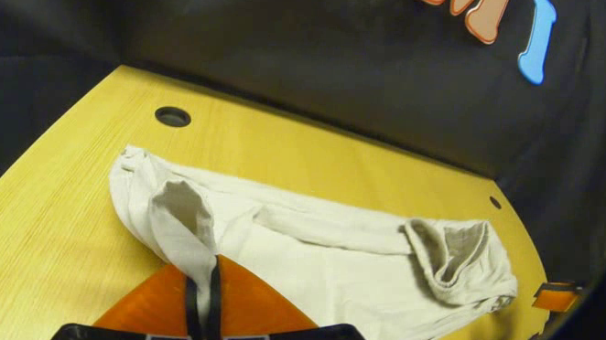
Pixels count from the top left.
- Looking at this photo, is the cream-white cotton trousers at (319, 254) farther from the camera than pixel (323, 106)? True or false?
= false
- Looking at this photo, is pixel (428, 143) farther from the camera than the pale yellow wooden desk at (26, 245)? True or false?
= true
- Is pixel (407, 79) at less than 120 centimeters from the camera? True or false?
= true
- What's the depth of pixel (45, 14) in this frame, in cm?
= 24.0
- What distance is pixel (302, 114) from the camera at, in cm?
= 55.0
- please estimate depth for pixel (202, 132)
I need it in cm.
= 39.5
